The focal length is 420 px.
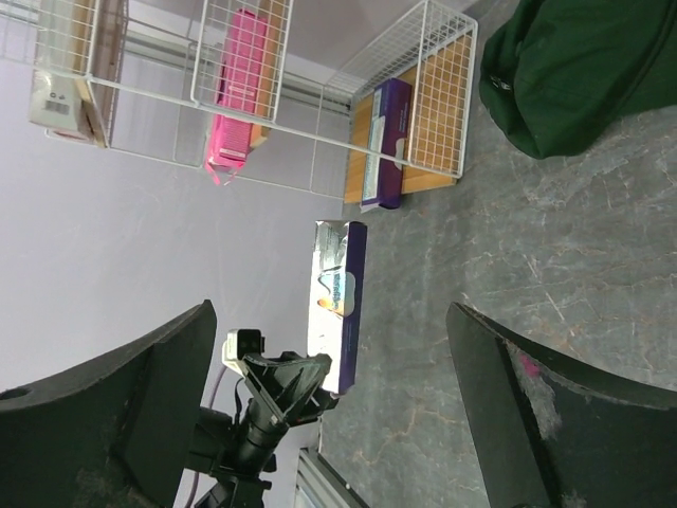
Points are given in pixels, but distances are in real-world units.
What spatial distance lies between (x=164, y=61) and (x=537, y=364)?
0.810 meters

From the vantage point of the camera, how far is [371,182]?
1.975 feet

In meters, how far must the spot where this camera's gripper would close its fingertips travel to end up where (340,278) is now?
0.305

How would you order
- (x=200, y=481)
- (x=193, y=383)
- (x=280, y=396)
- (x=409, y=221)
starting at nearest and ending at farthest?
(x=193, y=383) < (x=280, y=396) < (x=409, y=221) < (x=200, y=481)

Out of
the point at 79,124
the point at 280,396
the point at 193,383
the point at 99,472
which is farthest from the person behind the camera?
the point at 280,396

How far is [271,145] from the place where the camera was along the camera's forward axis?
0.806 m

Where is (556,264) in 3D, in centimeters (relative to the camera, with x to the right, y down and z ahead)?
(20.6, 0.8, 38.4)

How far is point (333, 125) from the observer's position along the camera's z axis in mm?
847

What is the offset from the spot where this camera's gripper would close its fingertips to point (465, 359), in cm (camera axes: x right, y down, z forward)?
(4.3, 1.2, -1.9)

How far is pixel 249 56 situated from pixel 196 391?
0.401m

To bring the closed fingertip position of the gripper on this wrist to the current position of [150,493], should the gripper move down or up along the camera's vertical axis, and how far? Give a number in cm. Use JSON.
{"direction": "down", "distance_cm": 3.5}

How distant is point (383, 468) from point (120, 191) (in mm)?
621

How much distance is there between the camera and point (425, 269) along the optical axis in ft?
1.826

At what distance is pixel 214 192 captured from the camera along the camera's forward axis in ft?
2.544

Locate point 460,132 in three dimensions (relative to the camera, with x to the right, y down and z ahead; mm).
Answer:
(155, -152, 513)

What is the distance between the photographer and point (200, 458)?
0.492 metres

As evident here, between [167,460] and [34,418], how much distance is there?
0.056 meters

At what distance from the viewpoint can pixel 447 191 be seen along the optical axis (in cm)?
53.4

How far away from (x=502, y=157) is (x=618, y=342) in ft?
0.732

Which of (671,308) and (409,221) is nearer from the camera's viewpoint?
(671,308)

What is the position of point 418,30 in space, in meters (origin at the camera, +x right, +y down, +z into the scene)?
(0.120, -0.329, 0.600)

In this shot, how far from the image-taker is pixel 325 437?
2.519 ft

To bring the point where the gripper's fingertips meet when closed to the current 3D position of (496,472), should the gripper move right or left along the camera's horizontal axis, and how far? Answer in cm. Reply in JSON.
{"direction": "right", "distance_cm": 4.4}

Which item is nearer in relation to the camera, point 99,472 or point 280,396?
point 99,472

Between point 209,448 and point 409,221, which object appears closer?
point 209,448

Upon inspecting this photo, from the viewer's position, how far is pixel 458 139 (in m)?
0.513

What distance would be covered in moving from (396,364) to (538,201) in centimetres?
30.2
